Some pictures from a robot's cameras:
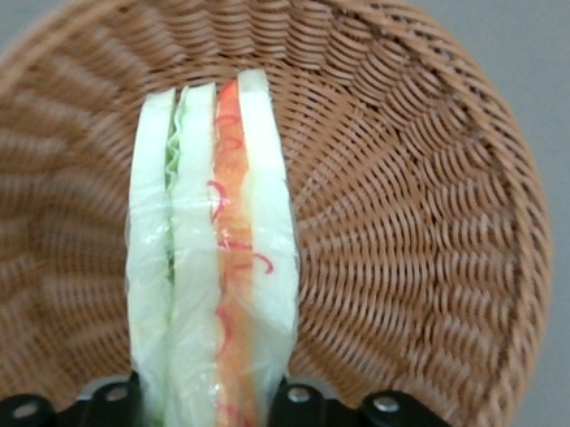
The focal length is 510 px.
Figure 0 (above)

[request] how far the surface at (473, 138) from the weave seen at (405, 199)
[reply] 2.0 inches.
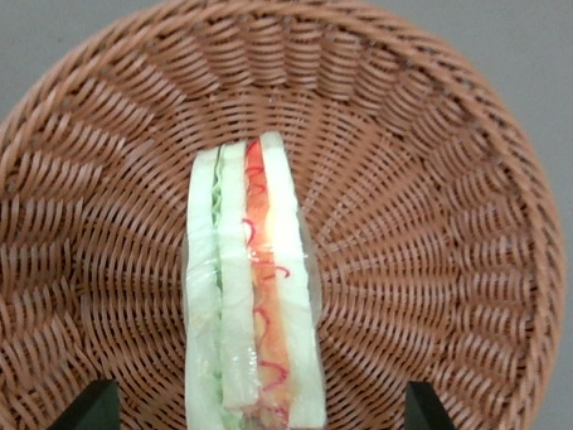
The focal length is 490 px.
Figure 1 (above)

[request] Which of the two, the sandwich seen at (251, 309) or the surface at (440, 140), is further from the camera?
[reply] The surface at (440, 140).
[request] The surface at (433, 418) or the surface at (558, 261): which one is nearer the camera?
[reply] The surface at (433, 418).
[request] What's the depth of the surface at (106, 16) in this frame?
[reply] 11.0 inches.
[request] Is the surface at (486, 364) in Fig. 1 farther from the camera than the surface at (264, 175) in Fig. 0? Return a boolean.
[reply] True
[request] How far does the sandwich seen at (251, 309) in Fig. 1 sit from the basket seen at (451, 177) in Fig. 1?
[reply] 5.9 inches.
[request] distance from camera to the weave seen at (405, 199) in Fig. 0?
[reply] 10.9 inches.
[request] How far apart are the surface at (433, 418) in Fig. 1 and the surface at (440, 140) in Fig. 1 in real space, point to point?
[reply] 6.9 inches.
